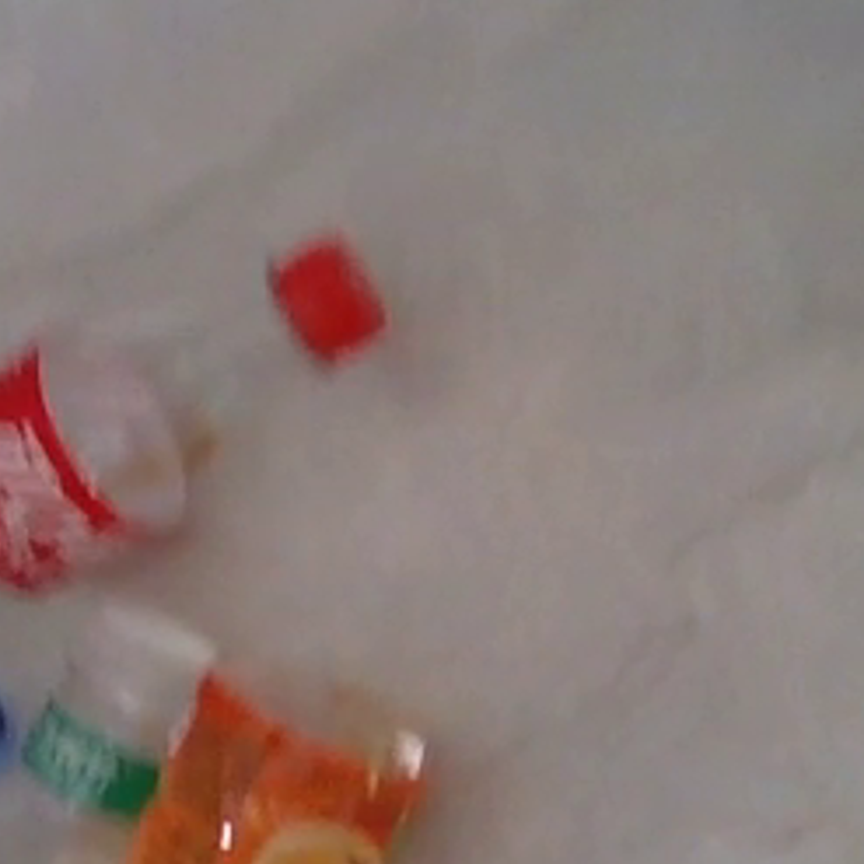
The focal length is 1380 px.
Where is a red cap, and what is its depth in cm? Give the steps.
Position in the image: (330, 302)
Opposite edges: (300, 249), (355, 347)
Span in pixels = √((355 - 300)² + (347 - 249)²) = 112 px
Physical span ≈ 2.8 cm
Distance from the camera = focal length × physical span / span in pixels = 1380 × 2.8 / 112 = 34.5 cm
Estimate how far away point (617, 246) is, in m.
0.35
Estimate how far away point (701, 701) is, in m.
0.33
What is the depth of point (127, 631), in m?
0.35
